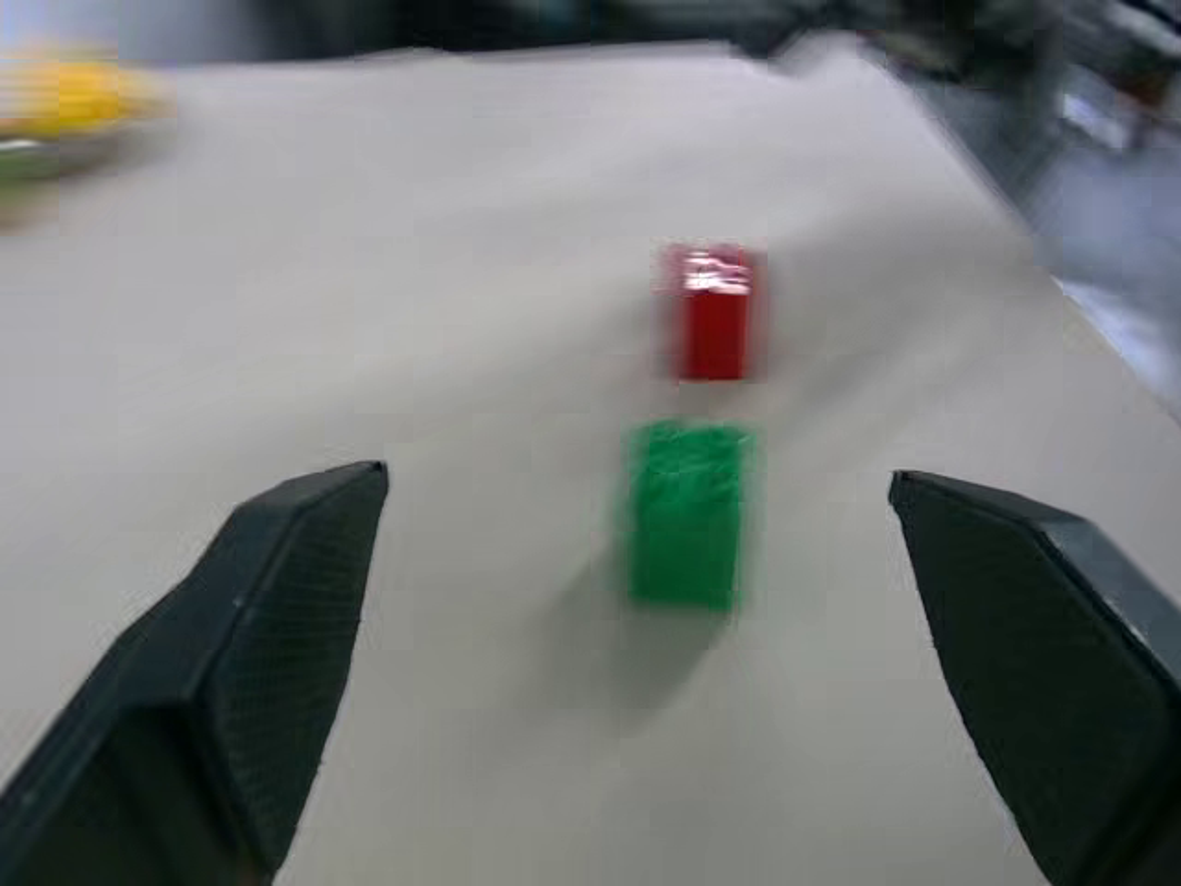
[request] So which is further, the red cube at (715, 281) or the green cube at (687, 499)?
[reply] the red cube
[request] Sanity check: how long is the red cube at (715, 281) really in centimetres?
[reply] 4.7 centimeters
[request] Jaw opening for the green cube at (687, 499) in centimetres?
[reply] 2.6 centimeters
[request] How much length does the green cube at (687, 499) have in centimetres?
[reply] 4.4 centimeters
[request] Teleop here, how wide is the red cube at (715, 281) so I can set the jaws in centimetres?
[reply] 2.7 centimeters
